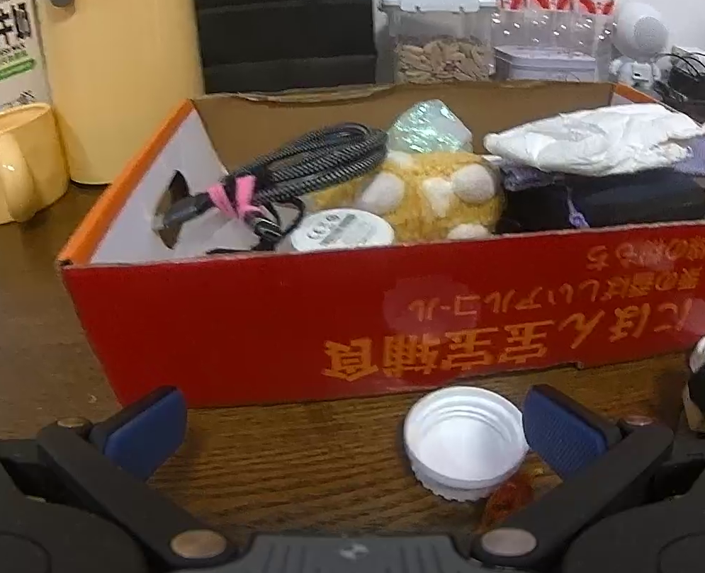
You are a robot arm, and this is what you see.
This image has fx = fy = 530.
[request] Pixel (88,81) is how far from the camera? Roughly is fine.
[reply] 36 centimeters
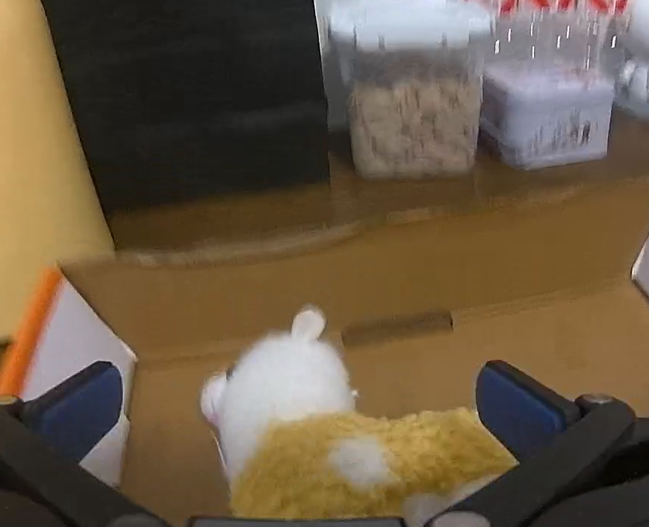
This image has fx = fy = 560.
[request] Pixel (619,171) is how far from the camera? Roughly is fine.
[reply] 41 centimeters
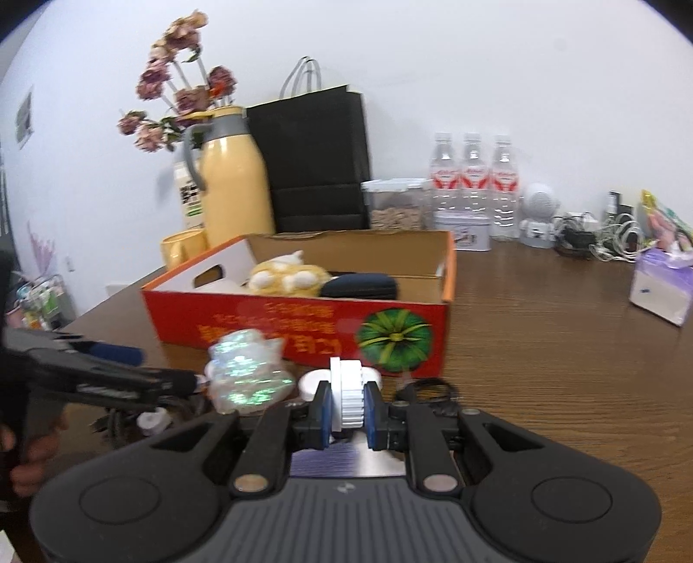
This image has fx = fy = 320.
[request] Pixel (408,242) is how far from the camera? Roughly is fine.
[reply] 43 centimeters
